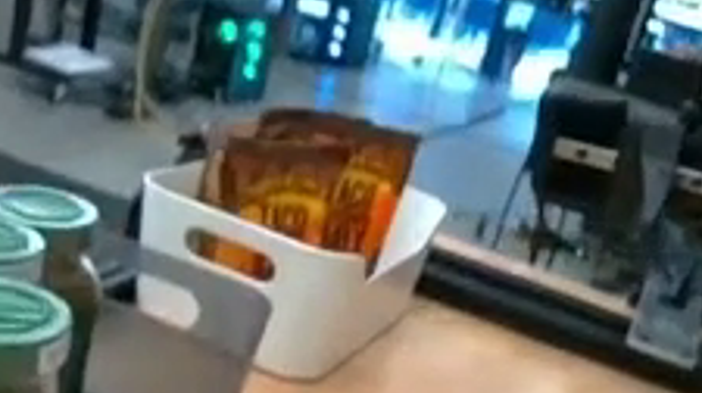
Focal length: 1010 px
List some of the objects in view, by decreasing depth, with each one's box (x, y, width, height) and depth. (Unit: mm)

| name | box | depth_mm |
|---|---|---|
| orange snack bag | [209, 137, 137, 141] | 563 |
| white plastic basket | [137, 162, 309, 219] | 554 |

